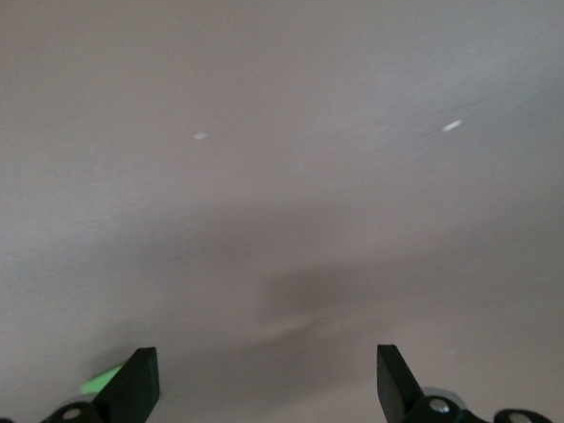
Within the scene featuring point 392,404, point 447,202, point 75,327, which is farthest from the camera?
point 75,327

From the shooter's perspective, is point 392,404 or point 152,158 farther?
point 152,158

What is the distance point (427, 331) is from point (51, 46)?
26.0 cm

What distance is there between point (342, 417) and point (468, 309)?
0.314 ft

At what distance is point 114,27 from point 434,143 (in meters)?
0.182

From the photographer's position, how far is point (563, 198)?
192mm

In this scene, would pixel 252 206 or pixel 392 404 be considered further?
pixel 252 206

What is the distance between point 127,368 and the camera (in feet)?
0.420

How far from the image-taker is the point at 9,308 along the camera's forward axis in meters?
0.222

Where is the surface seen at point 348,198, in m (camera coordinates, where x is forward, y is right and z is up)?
(0.200, 0.036, 0.007)

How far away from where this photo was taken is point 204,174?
0.205m

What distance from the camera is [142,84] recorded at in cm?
20.3

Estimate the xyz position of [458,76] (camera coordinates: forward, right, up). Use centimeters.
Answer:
(19.0, 9.2, 7.0)

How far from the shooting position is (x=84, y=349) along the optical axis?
0.221 metres

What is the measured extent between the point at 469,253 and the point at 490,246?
0.012 metres

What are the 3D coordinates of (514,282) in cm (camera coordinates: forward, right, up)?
(19.8, 12.8, -3.9)

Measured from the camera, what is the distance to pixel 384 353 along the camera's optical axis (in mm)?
135

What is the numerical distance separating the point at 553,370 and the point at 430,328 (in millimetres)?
74

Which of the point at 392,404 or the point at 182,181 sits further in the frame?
the point at 182,181

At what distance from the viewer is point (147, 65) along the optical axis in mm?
202

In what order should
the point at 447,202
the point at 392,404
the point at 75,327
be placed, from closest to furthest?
the point at 392,404
the point at 447,202
the point at 75,327

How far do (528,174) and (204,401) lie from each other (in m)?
0.222

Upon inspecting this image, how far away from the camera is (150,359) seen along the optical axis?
0.140 meters
